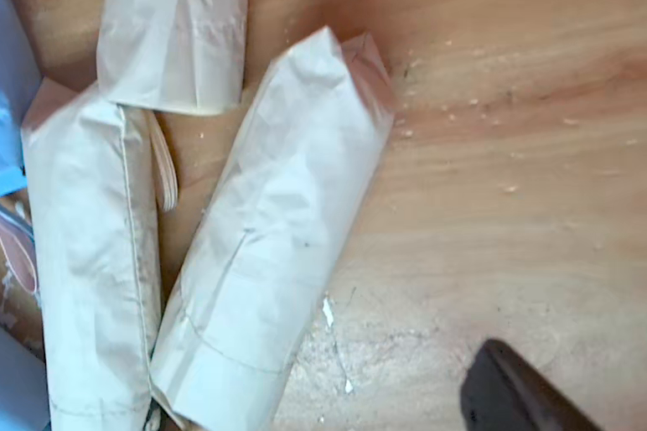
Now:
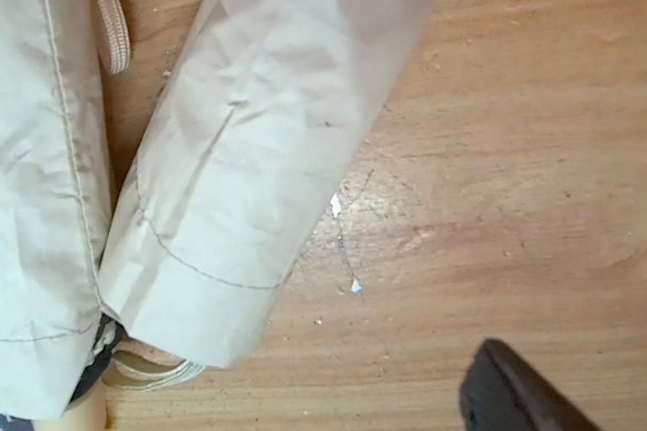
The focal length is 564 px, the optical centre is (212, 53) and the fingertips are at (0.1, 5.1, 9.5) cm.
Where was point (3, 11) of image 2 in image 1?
[97, 166]
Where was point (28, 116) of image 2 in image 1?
[108, 238]
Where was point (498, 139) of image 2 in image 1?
[442, 264]
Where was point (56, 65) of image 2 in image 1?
[128, 203]
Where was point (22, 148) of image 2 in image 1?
[102, 262]
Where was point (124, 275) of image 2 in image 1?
[170, 360]
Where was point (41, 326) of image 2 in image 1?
[107, 403]
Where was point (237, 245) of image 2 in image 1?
[250, 335]
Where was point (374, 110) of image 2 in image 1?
[341, 236]
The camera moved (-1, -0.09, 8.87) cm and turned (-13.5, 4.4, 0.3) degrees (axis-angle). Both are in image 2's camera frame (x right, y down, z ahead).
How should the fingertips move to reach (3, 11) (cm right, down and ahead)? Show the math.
In image 1: (97, 166)
Lens distortion: small
With the camera's turn undone = (97, 166) rotated by (13.5, -4.4, -0.3) degrees = (54, 33)
Disparity in x = 54 - 3 = 51 px
Pixels from centre = 54 - 212 = -158 px
Depth = (focal length * move right - pixels from centre * move ahead) / disparity = (564 * (-1) - (-158) * 8.87) / 51 = (-564 - (-1401.46)) / 51 = 837.46 / 51 = 16.4 cm
Right of the camera = (x - centre x) * depth / focal length = (3 - 212) * 16.4 / 564 = -6.1 cm
Down from the camera = (y - centre y) * depth / focal length = (11 - 53) * 16.4 / 564 = -1.2 cm
Offset = (right, down, depth) - fingertips = (-6.1, -1.2, 16.4) - (0.1, 5.1, 9.5) = (-6.2, -6.3, 6.9) cm
Between the fingers? no
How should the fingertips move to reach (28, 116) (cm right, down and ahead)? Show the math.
In image 1: (108, 238)
Lens distortion: small
With the camera's turn undone = (108, 238) rotated by (13.5, -4.4, -0.3) degrees = (69, 101)
Disparity in x = 69 - 28 = 41 px
Pixels from centre = 69 - 212 = -143 px
Depth = (focal length * move right - pixels from centre * move ahead) / disparity = (564 * (-1) - (-143) * 8.87) / 41 = (-564 - (-1268.41)) / 41 = 704.41 / 41 = 17.2 cm
Right of the camera = (x - centre x) * depth / focal length = (28 - 212) * 17.2 / 564 = -5.6 cm
Down from the camera = (y - centre y) * depth / focal length = (116 - 53) * 17.2 / 564 = 1.9 cm
Offset = (right, down, depth) - fingertips = (-5.6, 1.9, 17.2) - (0.1, 5.1, 9.5) = (-5.7, -3.2, 7.7) cm
Between the fingers? no
